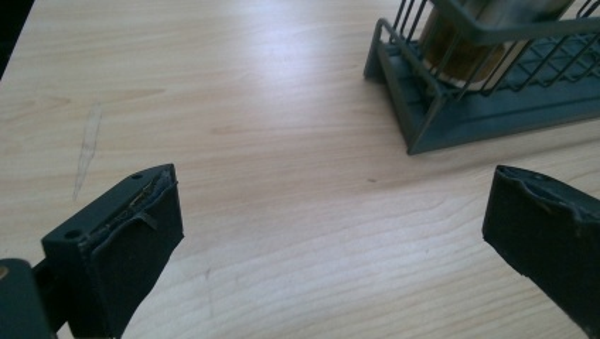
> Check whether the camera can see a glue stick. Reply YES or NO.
NO
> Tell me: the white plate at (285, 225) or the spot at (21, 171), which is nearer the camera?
not in this picture
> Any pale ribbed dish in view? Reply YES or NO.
NO
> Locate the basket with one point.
(487, 112)
